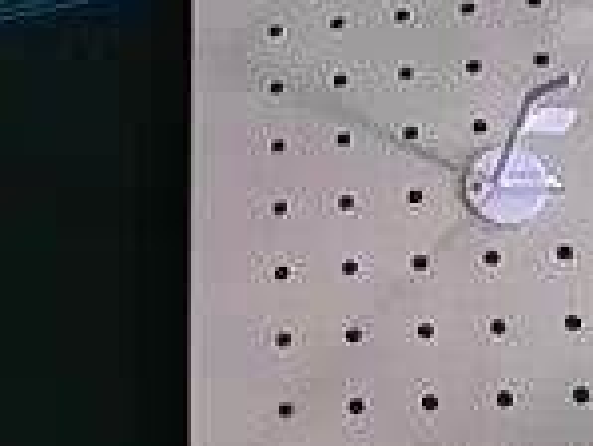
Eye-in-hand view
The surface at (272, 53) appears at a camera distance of 39.9 cm.
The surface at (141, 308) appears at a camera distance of 39.0 cm.
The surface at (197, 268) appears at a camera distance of 36.9 cm.
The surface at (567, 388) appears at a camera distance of 33.2 cm.
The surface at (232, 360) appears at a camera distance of 35.4 cm.
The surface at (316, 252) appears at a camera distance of 36.4 cm.
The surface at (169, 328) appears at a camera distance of 38.5 cm.
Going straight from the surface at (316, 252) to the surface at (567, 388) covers 11.4 cm.
